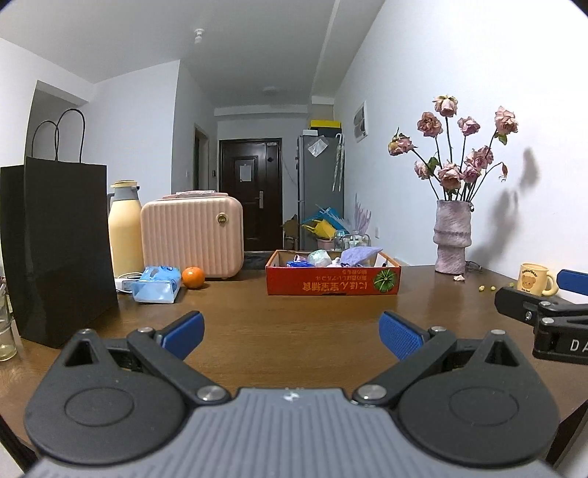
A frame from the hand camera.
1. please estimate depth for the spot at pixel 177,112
9ft.
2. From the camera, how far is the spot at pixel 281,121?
16ft.
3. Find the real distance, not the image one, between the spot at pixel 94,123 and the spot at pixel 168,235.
11ft.
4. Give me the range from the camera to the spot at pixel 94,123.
8ft.
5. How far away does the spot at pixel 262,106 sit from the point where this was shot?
15ft.
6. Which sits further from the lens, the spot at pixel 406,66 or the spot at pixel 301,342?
The spot at pixel 406,66.
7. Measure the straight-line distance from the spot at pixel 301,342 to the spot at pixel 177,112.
11ft.
